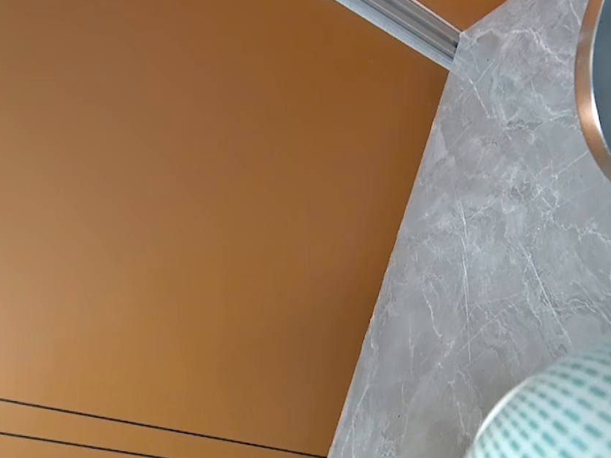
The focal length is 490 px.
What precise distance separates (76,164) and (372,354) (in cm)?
41.4

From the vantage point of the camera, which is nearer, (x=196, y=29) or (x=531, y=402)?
(x=531, y=402)

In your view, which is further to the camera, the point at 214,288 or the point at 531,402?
the point at 214,288

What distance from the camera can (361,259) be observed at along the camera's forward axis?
2.444ft

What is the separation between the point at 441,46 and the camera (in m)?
0.765

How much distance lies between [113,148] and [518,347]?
1.767ft

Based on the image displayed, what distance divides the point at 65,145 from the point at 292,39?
12.05 inches

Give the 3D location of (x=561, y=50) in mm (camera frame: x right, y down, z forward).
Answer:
(249, -164, 446)

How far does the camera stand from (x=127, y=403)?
2.248ft

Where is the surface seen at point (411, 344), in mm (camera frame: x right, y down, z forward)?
(123, 124, 545)

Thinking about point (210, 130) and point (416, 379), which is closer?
point (416, 379)

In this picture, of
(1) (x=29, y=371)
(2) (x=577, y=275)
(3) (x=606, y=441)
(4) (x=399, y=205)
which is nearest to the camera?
(3) (x=606, y=441)

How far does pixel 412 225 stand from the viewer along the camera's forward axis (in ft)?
2.148

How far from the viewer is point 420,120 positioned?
76.8cm

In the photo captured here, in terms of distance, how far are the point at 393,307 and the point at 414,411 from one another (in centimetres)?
16.4

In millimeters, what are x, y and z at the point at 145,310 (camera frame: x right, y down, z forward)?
(-191, 100, 691)

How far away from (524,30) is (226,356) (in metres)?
0.543

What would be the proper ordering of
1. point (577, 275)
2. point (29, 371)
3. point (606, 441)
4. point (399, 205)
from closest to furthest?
point (606, 441)
point (577, 275)
point (29, 371)
point (399, 205)

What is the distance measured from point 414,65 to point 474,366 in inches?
19.88

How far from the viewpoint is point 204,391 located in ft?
2.303

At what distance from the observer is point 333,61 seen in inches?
29.30

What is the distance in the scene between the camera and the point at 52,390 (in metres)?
0.672

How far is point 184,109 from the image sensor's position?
27.74 inches
